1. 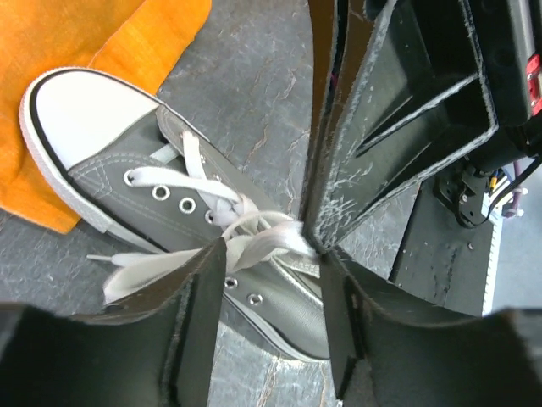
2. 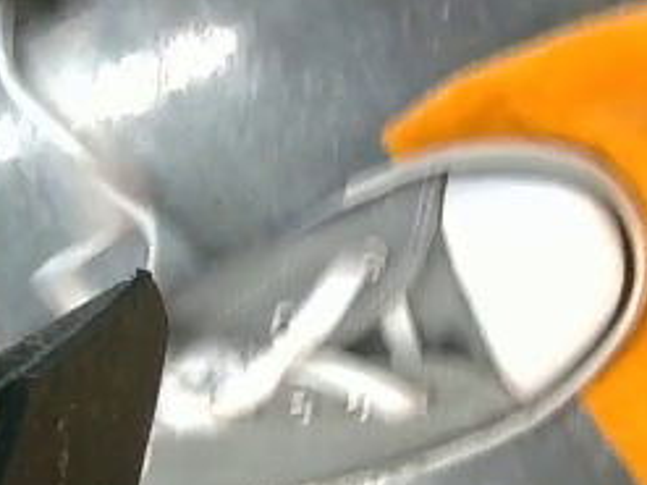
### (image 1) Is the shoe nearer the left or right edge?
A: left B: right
A

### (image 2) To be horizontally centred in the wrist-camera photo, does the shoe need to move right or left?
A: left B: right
A

